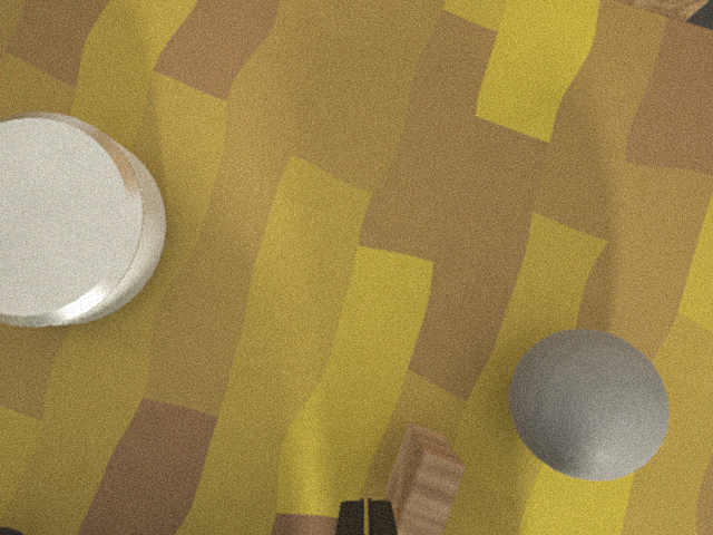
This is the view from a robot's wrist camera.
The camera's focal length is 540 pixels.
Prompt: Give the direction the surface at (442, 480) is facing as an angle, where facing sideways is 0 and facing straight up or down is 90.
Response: 90°

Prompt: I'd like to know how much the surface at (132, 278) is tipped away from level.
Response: 90°

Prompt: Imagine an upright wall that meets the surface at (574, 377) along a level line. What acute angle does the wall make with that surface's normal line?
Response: 37°

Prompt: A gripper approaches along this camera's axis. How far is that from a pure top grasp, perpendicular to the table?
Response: 5°

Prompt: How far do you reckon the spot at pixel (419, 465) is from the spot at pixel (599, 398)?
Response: 7 centimetres

